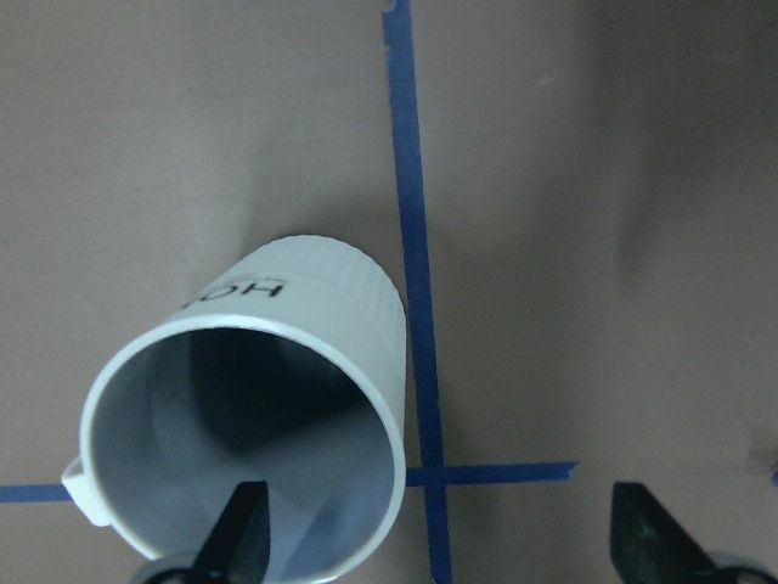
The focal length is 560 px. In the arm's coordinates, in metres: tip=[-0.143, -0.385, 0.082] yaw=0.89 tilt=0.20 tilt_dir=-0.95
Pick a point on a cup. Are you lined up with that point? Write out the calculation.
Cup: at (271, 380)
Spot straight below the gripper: (432, 371)
Gap right in the image ≈ -0.069 m
Gap up in the image ≈ -0.003 m
Image right, in the arm's axes = (cos(yaw), sin(yaw)) = (cos(0.89), sin(0.89)) = (0.629, 0.777)
Image up, in the arm's axes = (-sin(yaw), cos(yaw)) = (-0.777, 0.629)
Move = gap right · image right + gap up · image up = -0.069 · (0.629, 0.777) + (-0.003) · (-0.777, 0.629) = (-0.041, -0.056) m
Target = tip + move = (-0.143, -0.385) + (-0.041, -0.056) = (-0.184, -0.441) m
Distance to move = √((-0.041)² + (-0.056)²) = 0.069 m
Lined up (within 0.02 m)? 0.069 ≥ 0.02, so no
